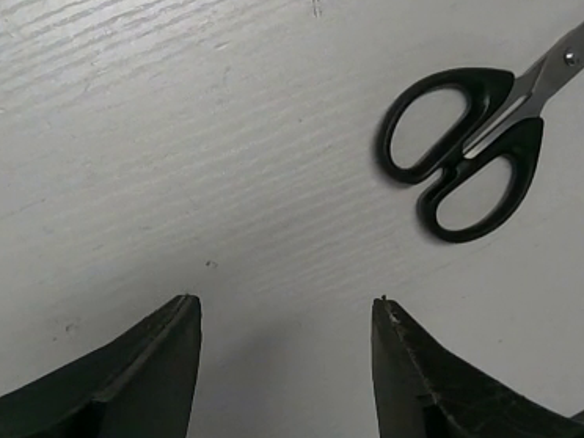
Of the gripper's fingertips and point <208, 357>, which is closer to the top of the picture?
the gripper's fingertips
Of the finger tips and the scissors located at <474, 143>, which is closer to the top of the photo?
the scissors located at <474, 143>
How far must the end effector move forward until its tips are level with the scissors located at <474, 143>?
~9.8 centimetres
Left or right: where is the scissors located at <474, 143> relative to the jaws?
right
